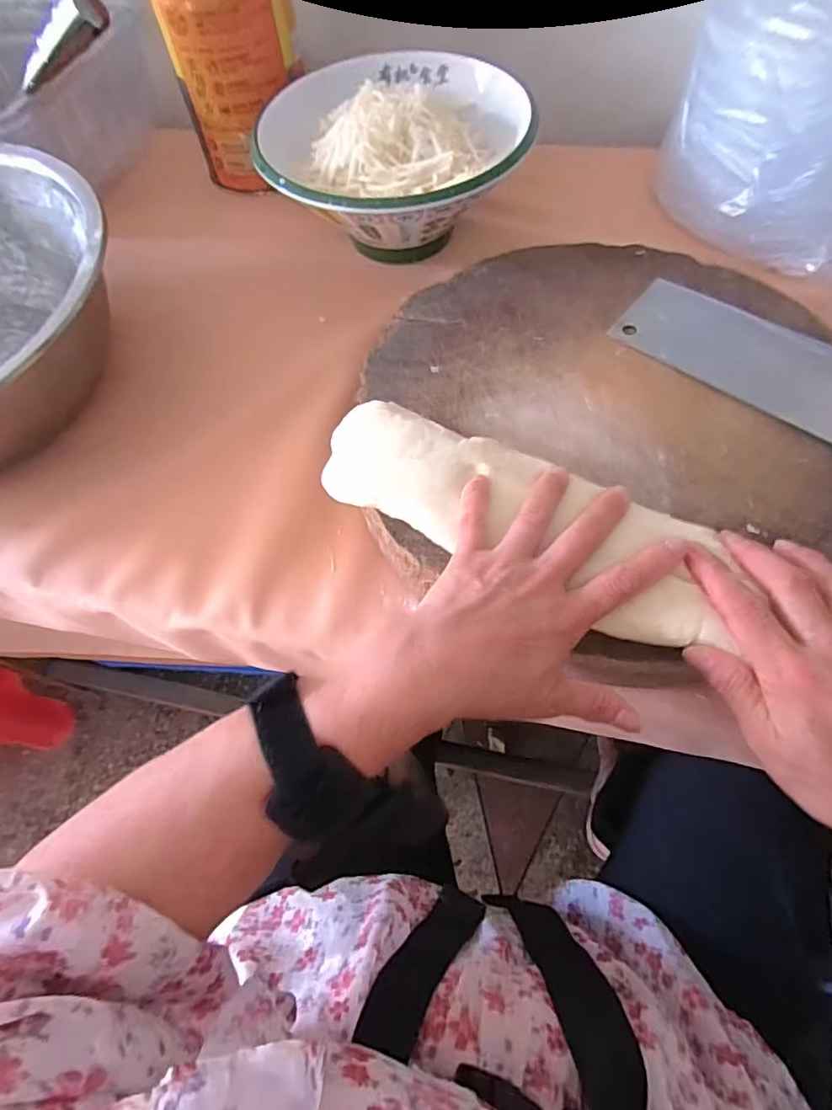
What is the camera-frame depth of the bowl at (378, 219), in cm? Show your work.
Edges: (249, 147), (532, 146)
Physical size parallel to the image plane ≈ 25.7 cm
Apparent size = √((532 − 249)² + (147 − 146)²) = 283 px
Focal length ≈ 540 px
Distance from the camera = focal length × physical size / apparent size = 540 × 25.7 / 283 = 49.0 cm
